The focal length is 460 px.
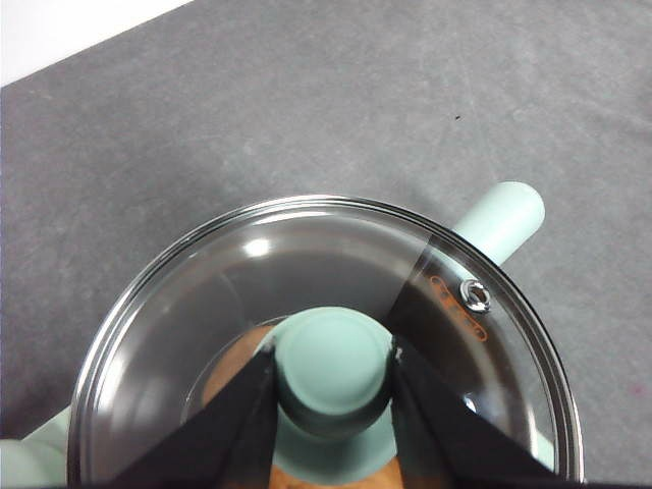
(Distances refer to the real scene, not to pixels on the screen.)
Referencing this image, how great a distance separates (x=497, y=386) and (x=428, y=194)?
0.230 meters

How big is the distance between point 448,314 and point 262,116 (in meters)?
0.290

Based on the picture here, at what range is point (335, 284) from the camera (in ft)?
0.633

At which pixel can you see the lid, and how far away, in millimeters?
(204,306), 188 millimeters

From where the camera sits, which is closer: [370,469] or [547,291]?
[370,469]

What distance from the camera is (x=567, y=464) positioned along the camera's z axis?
152mm

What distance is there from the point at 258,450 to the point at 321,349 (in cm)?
2.6

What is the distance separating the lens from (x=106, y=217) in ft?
1.158

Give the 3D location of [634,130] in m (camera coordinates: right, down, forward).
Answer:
(0.274, -0.104, 0.424)

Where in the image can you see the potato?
(236, 362)

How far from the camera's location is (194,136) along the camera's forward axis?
0.395 meters

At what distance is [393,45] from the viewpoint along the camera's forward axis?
18.18 inches

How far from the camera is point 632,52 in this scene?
0.476 metres

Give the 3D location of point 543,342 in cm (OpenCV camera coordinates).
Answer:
(7.7, 3.6, 17.0)

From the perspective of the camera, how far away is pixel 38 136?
38.6 centimetres

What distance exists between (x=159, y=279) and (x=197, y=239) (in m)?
0.021

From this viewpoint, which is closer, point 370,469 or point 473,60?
point 370,469

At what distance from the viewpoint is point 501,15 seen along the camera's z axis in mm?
493

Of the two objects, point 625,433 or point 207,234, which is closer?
point 207,234
